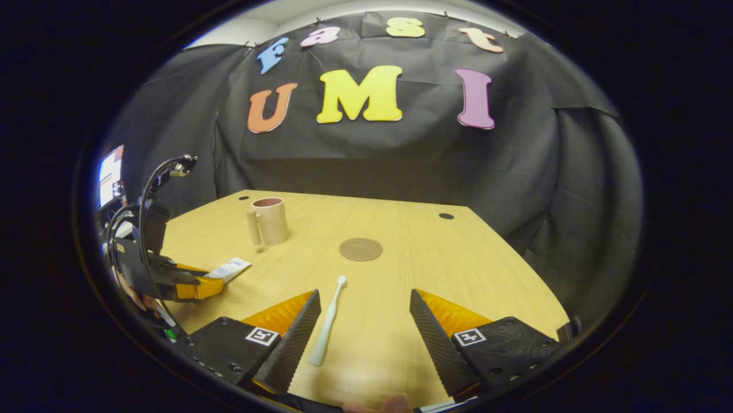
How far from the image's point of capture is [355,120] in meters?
0.62

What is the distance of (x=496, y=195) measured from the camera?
22.89 inches

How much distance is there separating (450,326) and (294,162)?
0.79 m

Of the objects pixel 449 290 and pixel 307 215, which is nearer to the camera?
pixel 449 290

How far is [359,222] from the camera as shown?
0.48 metres

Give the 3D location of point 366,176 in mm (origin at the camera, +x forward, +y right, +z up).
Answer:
(679, -10, 151)

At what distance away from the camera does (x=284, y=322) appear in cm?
8.4

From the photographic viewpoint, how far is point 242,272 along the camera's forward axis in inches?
9.54

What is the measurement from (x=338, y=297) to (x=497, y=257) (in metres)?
0.33

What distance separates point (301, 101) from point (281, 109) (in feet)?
0.38

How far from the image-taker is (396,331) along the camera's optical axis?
0.17 m

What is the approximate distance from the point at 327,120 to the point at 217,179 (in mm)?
870

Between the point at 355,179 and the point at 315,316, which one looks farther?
the point at 355,179

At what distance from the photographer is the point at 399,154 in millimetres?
619

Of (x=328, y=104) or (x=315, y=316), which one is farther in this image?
(x=328, y=104)

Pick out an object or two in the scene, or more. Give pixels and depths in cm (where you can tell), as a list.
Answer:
- cup (269, 221): 32.1 cm
- toothpaste (229, 268): 23.6 cm
- coaster (361, 249): 35.0 cm
- toothbrush (327, 324): 17.2 cm
- gooseneck mount (154, 189)

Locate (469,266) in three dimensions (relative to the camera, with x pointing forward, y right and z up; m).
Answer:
(0.292, 0.189, -0.116)

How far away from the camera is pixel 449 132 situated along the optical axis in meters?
0.54
